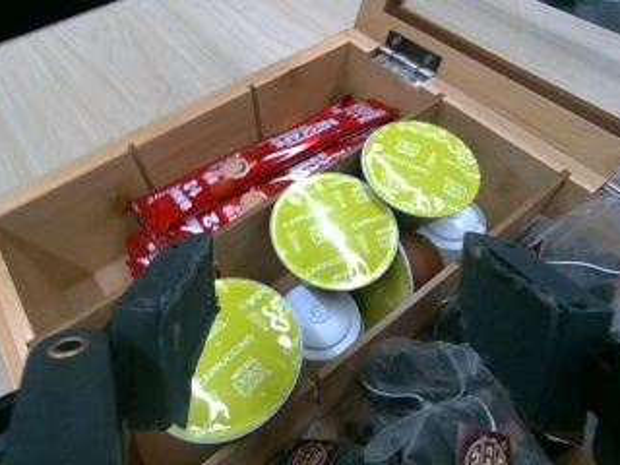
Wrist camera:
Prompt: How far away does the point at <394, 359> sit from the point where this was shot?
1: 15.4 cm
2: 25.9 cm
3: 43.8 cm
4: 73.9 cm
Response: 1

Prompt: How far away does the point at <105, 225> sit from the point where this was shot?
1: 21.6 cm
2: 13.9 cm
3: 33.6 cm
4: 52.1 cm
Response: 1

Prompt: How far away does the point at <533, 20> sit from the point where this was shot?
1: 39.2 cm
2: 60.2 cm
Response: 1

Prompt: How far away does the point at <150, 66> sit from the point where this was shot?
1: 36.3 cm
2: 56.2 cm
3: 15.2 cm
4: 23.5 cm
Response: 1

